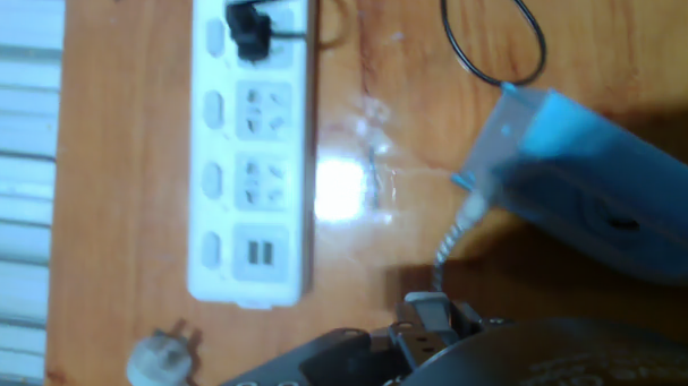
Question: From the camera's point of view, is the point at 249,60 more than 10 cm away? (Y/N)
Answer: Y

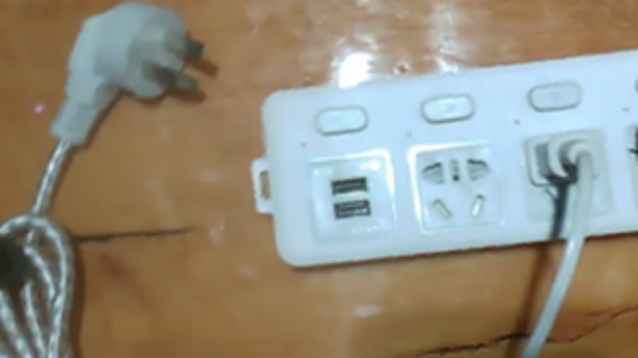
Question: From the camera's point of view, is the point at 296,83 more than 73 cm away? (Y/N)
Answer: N

